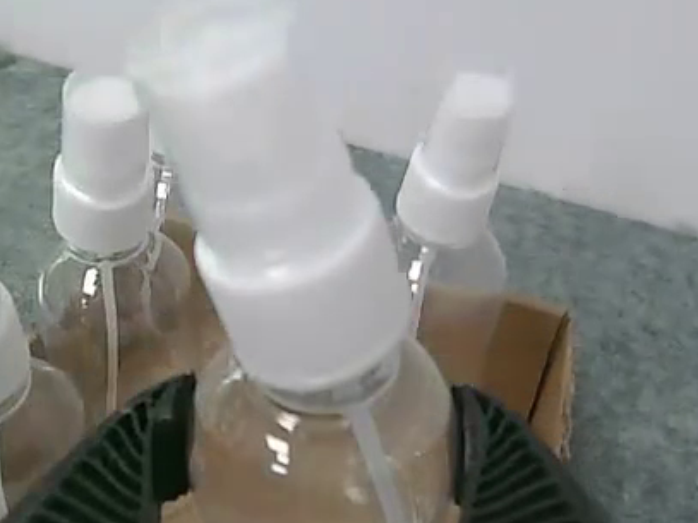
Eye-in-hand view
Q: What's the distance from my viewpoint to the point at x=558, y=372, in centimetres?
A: It's 26.9 cm away.
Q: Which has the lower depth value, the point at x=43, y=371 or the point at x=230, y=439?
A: It's the point at x=230, y=439.
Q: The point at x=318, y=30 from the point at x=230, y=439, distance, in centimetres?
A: ~35.3 cm
